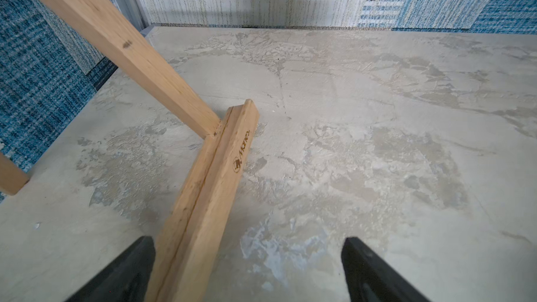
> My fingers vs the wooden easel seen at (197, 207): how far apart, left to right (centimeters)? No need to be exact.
3 cm to the left
